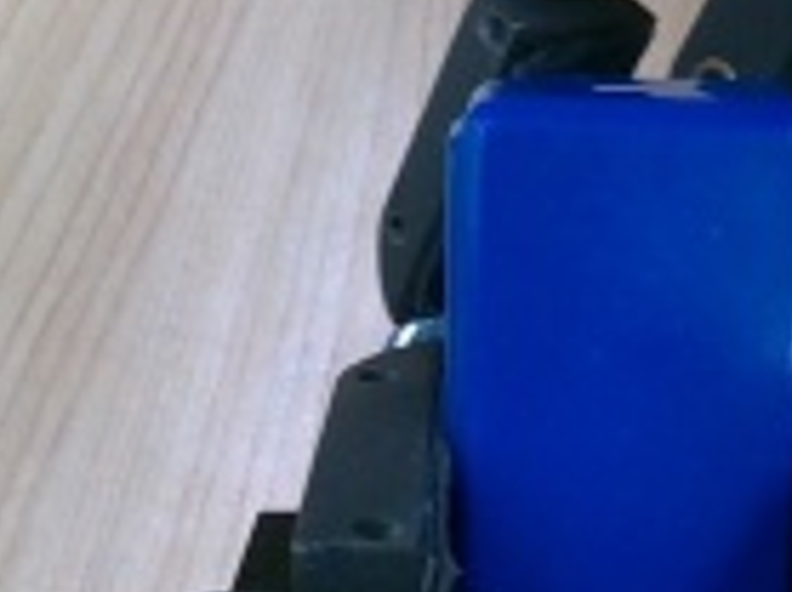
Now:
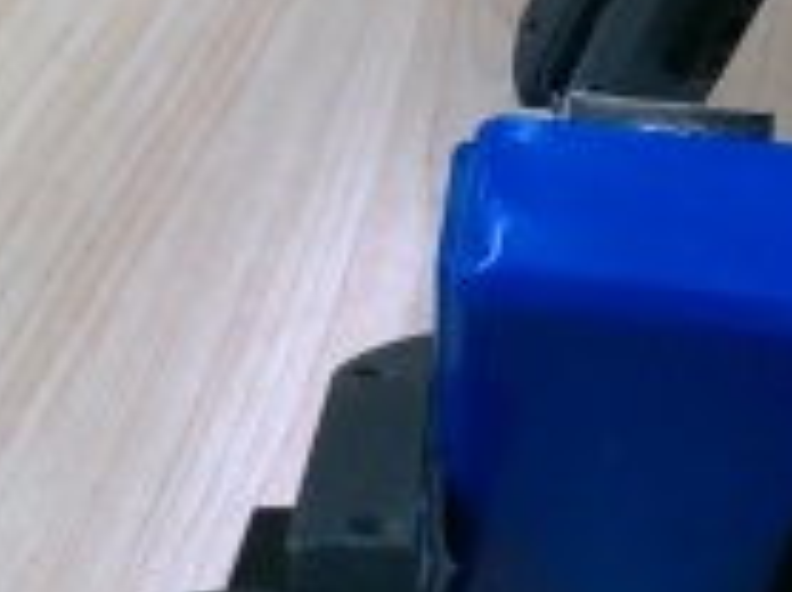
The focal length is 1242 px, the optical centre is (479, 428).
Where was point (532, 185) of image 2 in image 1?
moved
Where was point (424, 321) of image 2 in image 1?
hidden
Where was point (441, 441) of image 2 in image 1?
on the gripper
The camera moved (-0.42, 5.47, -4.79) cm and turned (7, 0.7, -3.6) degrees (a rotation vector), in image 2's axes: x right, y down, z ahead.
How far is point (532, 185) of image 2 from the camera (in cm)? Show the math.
Match in image 1: it moved, so can't triangulate
Depth: about 7.2 cm
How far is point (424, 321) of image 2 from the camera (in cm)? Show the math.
Match in image 1: hidden, so can't triangulate
Depth: about 21.9 cm
